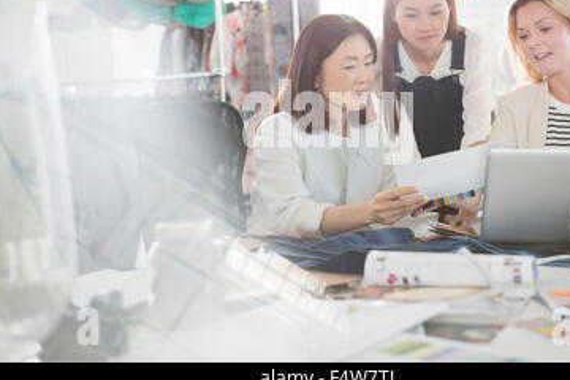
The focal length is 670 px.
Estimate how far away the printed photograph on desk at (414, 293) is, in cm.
97.9
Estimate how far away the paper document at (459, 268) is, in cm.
102.1
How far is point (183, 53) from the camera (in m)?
3.271
